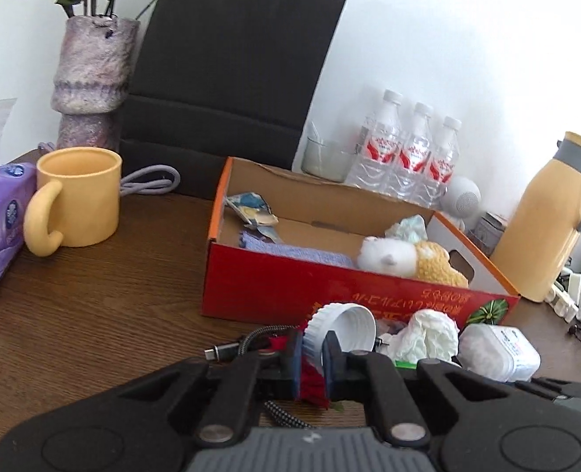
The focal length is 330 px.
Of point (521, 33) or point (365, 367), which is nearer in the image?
point (365, 367)

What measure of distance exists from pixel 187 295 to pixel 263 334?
0.08 meters

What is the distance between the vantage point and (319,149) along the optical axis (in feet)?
1.66

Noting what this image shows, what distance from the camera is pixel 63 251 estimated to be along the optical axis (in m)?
0.27

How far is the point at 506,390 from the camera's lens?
0.06m

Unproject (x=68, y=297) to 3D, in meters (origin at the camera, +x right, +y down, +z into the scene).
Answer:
(-0.185, 0.047, 0.223)

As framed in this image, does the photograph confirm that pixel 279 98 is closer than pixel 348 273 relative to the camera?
No

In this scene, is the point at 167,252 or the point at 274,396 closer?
the point at 274,396

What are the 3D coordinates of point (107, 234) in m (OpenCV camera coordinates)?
(-0.192, -0.005, 0.307)

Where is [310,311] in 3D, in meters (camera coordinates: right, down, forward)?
(0.016, 0.061, 0.264)

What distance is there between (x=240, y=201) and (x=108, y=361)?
0.908 feet

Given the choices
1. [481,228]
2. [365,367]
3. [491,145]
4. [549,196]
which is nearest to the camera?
[365,367]

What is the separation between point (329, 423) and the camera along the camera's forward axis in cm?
19.6

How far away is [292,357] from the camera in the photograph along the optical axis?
0.10 meters

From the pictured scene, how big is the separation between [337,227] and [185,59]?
32.6 cm

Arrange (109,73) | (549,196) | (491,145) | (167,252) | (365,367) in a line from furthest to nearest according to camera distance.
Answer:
(491,145) > (549,196) > (109,73) > (167,252) > (365,367)

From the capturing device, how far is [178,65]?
38.3 cm

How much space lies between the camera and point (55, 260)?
254 mm

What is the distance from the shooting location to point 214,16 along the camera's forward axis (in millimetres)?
359

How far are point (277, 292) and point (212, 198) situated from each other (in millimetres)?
257

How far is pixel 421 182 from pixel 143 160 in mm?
462

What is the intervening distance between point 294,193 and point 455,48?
0.42 meters

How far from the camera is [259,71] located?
0.40 m
